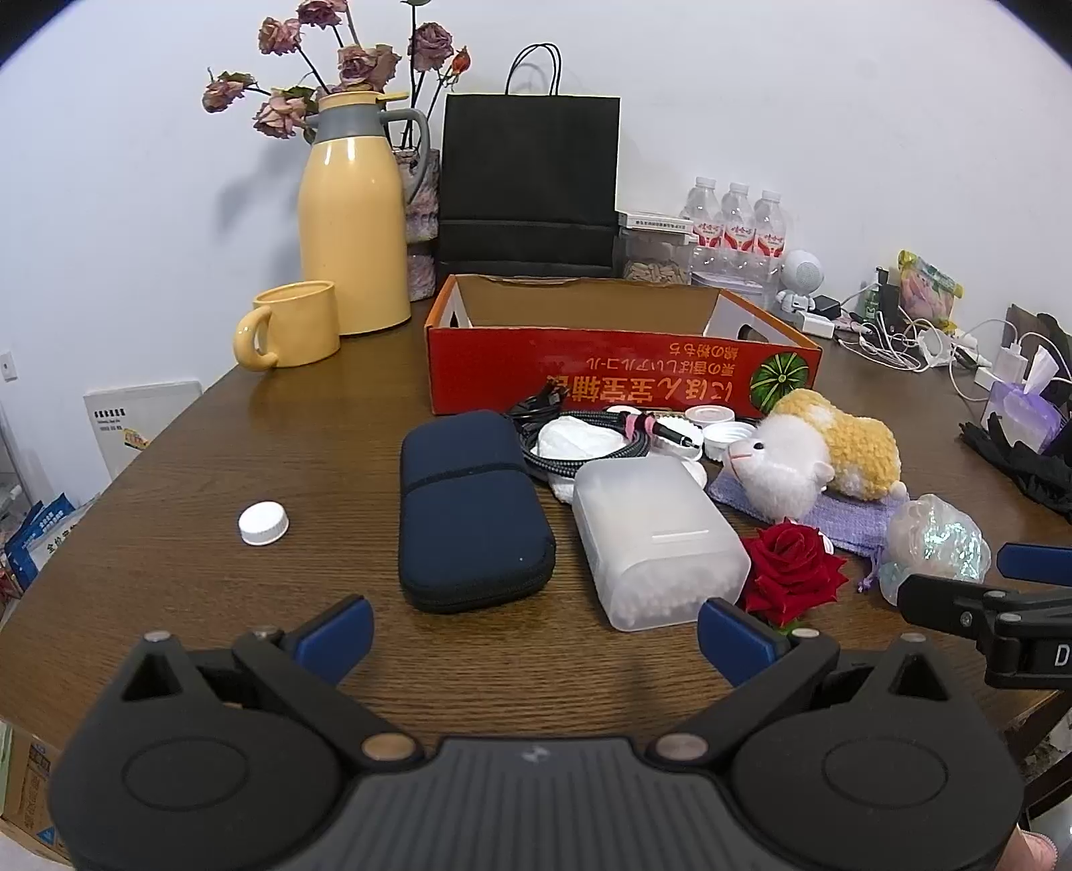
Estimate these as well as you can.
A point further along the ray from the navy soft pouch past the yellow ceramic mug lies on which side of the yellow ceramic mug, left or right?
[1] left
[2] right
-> 1
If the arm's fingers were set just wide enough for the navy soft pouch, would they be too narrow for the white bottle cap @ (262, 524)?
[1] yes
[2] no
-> 2
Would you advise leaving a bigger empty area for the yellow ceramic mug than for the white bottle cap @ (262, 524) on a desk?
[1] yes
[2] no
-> 1
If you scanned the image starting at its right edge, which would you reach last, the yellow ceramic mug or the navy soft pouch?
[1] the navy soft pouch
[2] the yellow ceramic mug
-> 2
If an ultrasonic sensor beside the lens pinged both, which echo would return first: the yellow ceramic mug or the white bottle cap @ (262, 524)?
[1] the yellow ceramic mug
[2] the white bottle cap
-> 2
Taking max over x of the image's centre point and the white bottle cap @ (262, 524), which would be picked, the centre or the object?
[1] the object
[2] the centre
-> 2
